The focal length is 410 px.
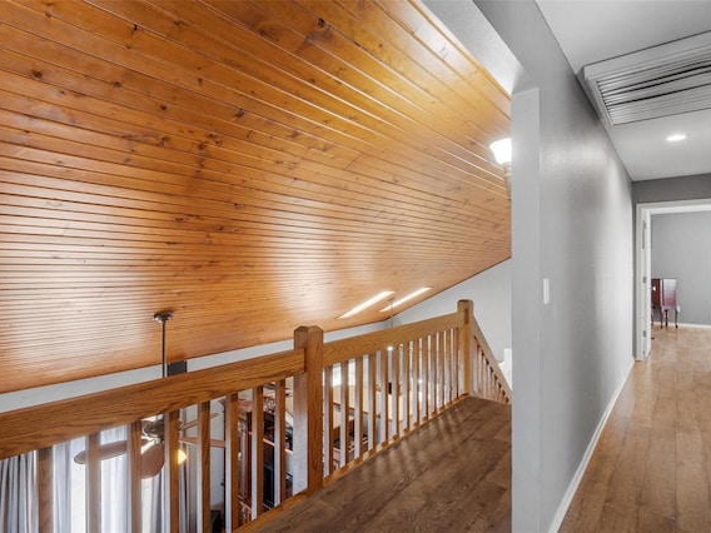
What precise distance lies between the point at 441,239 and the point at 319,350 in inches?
110

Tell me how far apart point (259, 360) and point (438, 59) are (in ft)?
5.02

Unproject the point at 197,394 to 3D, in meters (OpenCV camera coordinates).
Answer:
(-0.56, 0.45, 1.45)

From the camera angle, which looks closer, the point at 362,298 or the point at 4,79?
the point at 4,79

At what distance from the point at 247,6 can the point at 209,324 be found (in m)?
3.44

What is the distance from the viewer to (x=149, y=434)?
9.94 ft

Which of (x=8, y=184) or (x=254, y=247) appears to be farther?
(x=254, y=247)

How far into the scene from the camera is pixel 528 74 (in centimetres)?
151

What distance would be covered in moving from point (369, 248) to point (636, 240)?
340 cm

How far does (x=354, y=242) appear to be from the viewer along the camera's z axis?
140 inches

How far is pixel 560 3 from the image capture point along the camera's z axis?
1.66 metres

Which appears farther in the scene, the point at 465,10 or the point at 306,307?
the point at 306,307

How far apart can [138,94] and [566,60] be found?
78.4 inches

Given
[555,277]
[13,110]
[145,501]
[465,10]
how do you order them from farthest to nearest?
[145,501] > [555,277] > [13,110] > [465,10]

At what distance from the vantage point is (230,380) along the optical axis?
61.2 inches

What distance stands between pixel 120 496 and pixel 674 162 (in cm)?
692

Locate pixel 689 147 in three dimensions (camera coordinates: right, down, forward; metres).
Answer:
(3.00, -1.08, 3.59)

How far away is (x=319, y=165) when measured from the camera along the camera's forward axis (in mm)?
2306

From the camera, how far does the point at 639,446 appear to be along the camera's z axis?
8.29 feet

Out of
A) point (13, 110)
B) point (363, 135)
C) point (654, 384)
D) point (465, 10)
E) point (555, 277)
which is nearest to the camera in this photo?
point (465, 10)

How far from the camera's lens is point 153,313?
11.3ft

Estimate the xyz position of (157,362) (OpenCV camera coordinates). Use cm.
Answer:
(-230, 111, 475)

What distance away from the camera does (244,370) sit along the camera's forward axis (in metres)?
1.60
